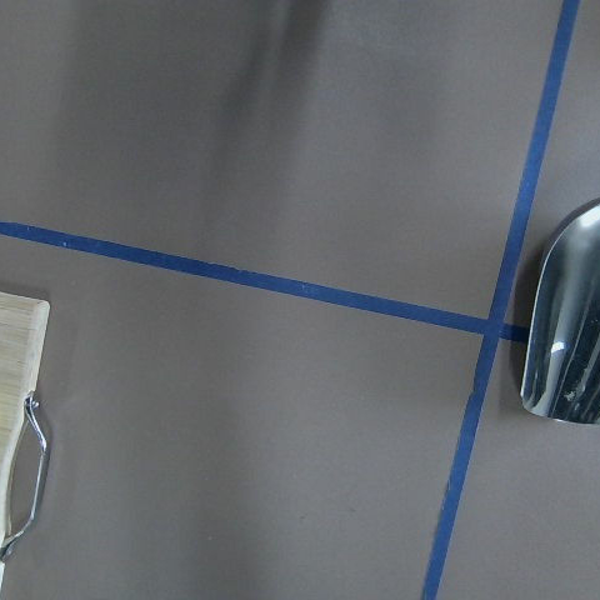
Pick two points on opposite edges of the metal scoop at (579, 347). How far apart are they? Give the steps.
Actual size ≈ 13.1 cm
Opposite edges: (579, 213), (579, 421)
Size in pixels = 421 - 213 = 208 px
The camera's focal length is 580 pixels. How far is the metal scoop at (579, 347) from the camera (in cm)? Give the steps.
Distance = focal length × actual size / size in pixels = 580 × 13.1 / 208 = 36.5 cm
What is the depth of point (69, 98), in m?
0.384
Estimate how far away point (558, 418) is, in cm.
36.6
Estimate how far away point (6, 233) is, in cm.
39.1
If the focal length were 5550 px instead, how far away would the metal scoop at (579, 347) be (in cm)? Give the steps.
Distance = focal length × actual size / size in pixels = 5550 × 13.1 / 208 = 349.5 cm
